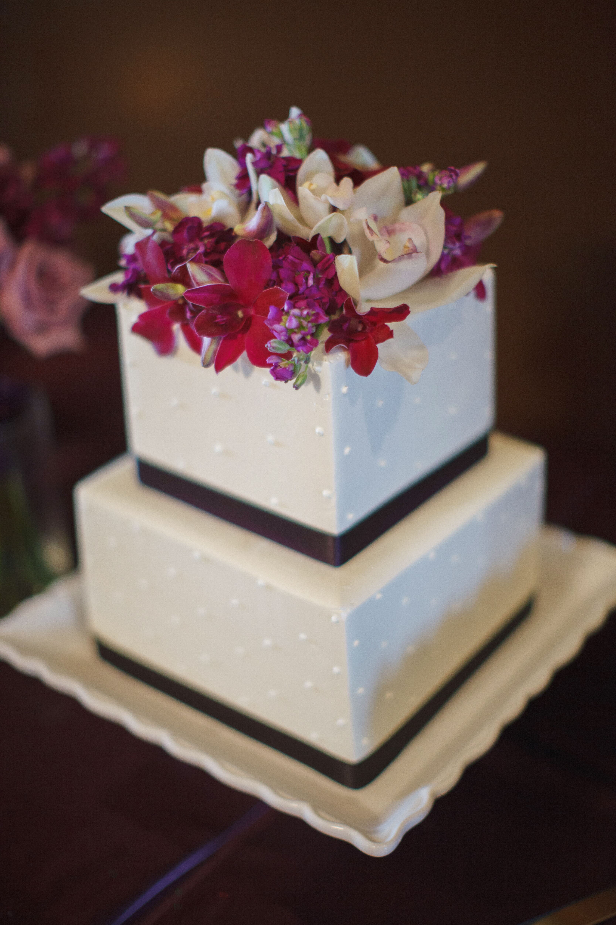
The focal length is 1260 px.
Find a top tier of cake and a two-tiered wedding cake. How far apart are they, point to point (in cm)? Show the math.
Top tier of cake: at (315, 421), depth ≈ 66.7 cm
Two-tiered wedding cake: at (308, 452), depth ≈ 67.9 cm
Difference in the image plane ≈ 1.7 cm
Depth difference = 67.9 - 66.7 = 1.2 cm
Straight-line distance = √(difference in the image plane² + depth difference²) = √(1.7² + 1.2²) = 2.1 cm
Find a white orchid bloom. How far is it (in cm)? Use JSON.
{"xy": [399, 264], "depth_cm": 64.7}
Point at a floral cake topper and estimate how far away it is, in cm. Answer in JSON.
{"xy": [296, 254], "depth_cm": 62.6}
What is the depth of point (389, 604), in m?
0.707
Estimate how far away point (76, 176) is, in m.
0.906
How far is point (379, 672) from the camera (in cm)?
71.4
